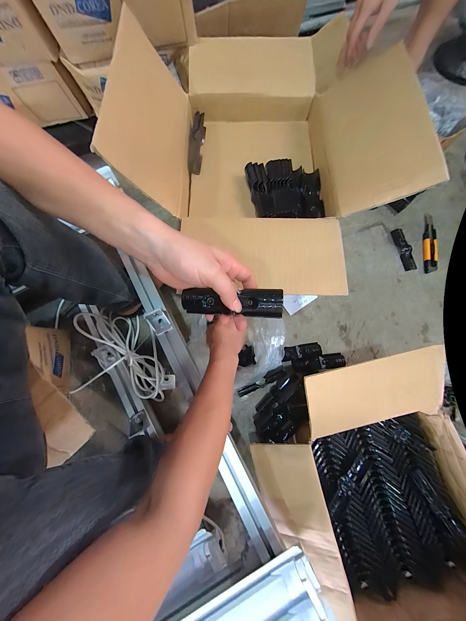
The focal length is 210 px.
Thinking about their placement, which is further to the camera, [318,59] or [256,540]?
[318,59]

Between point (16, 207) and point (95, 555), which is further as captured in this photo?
point (16, 207)

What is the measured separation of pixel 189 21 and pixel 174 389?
80.6cm

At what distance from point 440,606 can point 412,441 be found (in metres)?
0.27

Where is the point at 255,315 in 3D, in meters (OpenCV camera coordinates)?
(0.030, 0.006, 0.276)

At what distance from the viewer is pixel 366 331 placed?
0.59 metres

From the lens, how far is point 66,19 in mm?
399

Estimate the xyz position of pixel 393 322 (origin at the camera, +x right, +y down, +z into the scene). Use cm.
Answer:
(44.7, 3.5, 59.6)

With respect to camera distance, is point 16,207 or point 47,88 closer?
point 16,207

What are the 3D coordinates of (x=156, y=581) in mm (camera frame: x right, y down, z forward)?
(-63, 221, 174)

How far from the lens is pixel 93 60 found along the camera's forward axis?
1.487 feet

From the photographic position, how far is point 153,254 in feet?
0.75

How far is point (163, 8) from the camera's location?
1.306 feet

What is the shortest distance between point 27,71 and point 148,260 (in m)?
0.64

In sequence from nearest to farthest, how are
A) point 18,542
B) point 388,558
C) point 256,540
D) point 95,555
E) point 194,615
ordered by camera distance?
point 18,542, point 95,555, point 194,615, point 256,540, point 388,558

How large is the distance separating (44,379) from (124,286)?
248mm

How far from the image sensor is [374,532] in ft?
1.38

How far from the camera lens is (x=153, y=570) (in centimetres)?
17.6

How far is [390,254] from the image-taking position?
63.1 cm

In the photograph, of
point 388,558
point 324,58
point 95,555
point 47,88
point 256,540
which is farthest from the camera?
point 324,58

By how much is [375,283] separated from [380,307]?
71 millimetres

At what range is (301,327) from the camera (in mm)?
591

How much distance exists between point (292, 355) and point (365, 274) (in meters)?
0.32
